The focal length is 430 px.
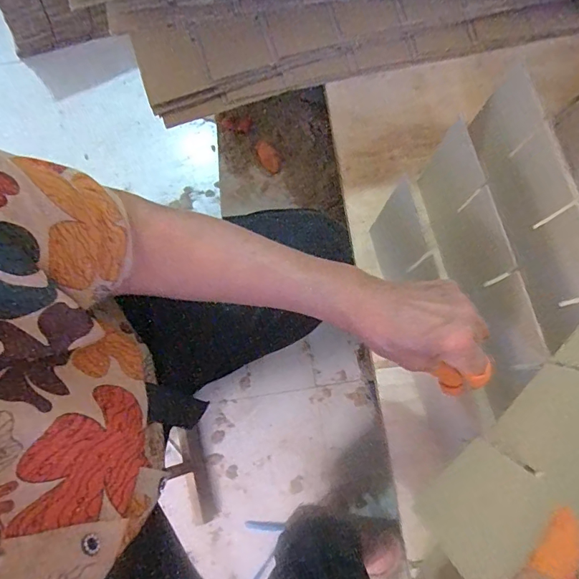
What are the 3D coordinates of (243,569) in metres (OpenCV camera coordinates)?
(-0.078, 0.481, 0.716)

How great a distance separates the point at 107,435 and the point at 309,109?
1.622 feet

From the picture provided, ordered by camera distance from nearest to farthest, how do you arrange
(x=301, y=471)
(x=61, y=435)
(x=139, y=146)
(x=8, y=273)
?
(x=8, y=273) → (x=61, y=435) → (x=301, y=471) → (x=139, y=146)

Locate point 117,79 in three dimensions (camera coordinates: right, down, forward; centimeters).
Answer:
(-35.6, -43.5, 91.6)

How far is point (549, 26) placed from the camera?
548 millimetres

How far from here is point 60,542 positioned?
0.246 meters

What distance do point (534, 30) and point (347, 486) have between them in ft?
2.428

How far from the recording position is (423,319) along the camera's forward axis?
0.980ft

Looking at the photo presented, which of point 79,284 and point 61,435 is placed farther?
point 79,284

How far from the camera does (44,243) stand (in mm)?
242

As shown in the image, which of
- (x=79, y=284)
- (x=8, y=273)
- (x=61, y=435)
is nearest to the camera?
(x=8, y=273)

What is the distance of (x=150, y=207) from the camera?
335 millimetres

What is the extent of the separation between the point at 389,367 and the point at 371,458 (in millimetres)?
355

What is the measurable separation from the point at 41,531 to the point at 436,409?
14.33 inches

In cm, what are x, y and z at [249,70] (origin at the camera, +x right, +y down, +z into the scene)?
(-4.8, -26.5, 52.9)

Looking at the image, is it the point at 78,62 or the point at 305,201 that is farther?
the point at 78,62

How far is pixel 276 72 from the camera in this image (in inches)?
21.09

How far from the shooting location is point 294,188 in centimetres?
62.5

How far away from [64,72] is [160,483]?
1016mm

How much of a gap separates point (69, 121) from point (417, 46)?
2.400ft

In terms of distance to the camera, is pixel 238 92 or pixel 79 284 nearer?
pixel 79 284

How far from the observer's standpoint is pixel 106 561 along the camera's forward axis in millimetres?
259

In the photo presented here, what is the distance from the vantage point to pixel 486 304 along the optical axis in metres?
0.420
